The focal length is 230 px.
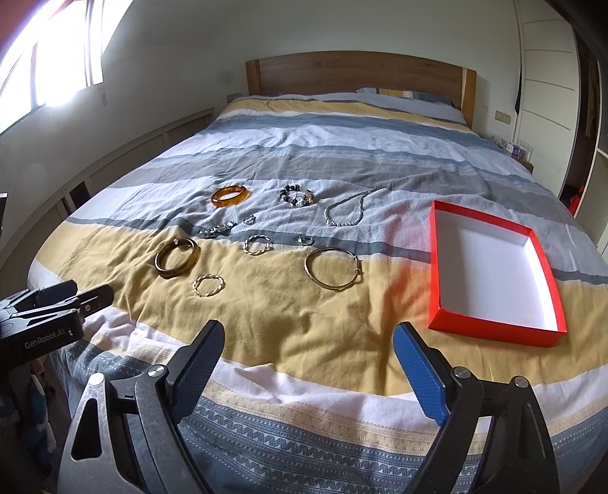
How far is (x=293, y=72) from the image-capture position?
1425mm

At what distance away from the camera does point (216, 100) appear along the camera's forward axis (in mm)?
1734

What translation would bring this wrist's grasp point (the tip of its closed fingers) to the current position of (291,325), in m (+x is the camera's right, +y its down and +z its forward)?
(-0.019, 0.028, 0.091)

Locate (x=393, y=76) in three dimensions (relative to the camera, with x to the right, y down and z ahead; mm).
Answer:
(619, -1356, 1271)

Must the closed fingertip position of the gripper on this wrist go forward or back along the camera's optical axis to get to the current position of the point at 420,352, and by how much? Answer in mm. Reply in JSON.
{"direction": "back", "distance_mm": 50}

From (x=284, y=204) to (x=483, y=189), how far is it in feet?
1.475

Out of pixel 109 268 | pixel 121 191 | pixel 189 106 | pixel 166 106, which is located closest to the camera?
pixel 109 268

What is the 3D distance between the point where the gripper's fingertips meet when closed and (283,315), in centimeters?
10.1

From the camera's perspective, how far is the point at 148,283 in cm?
27.7

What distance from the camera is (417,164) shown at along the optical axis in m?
0.529

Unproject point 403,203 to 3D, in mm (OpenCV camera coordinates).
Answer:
(167, -99, 387)

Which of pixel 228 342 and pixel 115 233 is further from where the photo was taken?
pixel 115 233

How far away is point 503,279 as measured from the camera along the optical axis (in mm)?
251

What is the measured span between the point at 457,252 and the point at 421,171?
287 millimetres

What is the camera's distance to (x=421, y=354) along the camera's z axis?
78 mm

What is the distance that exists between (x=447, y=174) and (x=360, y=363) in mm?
510

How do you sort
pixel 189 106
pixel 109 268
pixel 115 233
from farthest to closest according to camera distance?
1. pixel 189 106
2. pixel 115 233
3. pixel 109 268

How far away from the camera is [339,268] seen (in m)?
0.286

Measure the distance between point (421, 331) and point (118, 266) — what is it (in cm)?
46.5

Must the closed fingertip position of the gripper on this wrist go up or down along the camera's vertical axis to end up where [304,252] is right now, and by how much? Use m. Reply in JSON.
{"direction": "up", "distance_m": 0.045}

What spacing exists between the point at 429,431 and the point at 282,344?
0.157 m

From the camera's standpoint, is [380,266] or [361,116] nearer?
[380,266]

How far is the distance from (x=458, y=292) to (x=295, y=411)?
0.230m

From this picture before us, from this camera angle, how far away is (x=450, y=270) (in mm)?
271

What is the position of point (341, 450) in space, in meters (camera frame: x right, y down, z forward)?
(0.023, 0.143, 0.131)

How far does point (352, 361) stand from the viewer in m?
0.196

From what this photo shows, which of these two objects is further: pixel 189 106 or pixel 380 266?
pixel 189 106
